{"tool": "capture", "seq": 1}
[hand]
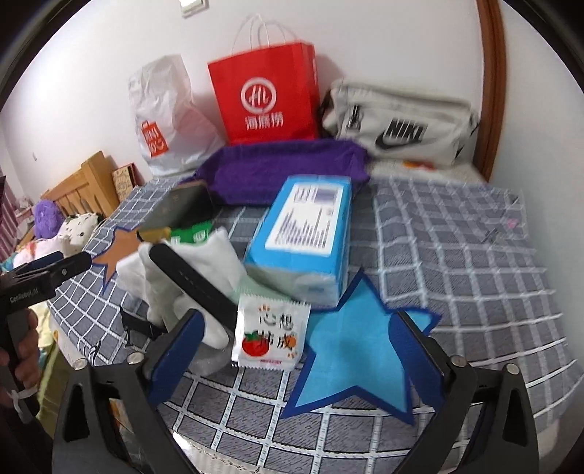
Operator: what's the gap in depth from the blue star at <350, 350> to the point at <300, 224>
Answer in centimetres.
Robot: The point at <300, 224> sits 4.6 cm further back.
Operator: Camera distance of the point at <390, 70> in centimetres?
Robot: About 40.0 cm from the camera.
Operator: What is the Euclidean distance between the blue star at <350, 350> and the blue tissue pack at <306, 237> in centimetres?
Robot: It comes to 11.5 cm.
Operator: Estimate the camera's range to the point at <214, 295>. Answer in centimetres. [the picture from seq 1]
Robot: The point at <214, 295> sits about 17.7 cm away.
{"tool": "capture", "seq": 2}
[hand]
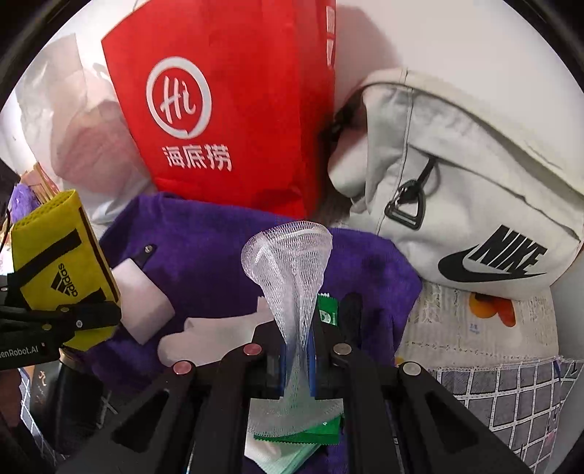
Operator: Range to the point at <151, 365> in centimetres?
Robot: I'd estimate 15.4 cm.
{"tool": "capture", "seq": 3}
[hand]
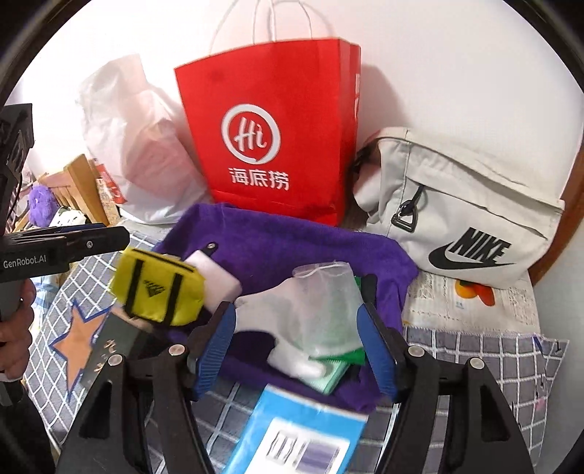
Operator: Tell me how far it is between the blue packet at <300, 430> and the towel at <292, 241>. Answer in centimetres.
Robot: Best guess: 24.8 cm.
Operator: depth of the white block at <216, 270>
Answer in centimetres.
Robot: Roughly 26.4 cm.
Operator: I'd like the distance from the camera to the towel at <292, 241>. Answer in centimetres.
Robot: Approximately 32.7 cm.
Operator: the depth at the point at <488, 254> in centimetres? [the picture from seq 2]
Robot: 14.2 cm or so.
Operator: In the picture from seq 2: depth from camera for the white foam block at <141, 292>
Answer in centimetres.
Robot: About 16.6 cm.
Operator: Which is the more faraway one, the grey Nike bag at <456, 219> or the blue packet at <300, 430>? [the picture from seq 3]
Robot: The grey Nike bag, by depth.
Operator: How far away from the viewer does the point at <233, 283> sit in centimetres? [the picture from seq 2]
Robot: Depth: 20.9 cm.
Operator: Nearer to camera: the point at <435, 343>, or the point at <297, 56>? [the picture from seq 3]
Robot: The point at <297, 56>, I think.
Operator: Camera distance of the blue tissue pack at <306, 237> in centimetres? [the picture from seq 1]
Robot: I'd say 21.7 cm.
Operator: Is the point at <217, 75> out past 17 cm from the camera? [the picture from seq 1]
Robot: Yes
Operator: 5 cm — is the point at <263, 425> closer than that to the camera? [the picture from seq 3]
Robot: No
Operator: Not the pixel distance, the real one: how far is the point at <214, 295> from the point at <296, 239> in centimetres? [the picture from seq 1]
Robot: approx 9.2 cm
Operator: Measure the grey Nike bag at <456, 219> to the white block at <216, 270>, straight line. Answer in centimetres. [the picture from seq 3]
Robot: Roughly 30.1 cm.
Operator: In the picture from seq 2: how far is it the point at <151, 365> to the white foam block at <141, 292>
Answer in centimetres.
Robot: approx 7.0 cm
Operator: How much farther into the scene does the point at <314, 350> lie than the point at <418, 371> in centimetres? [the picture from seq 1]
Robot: Depth difference is 12.0 cm.
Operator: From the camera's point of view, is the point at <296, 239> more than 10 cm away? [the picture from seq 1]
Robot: Yes
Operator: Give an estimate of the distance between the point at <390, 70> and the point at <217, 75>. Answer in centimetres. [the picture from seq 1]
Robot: approx 42.8 cm
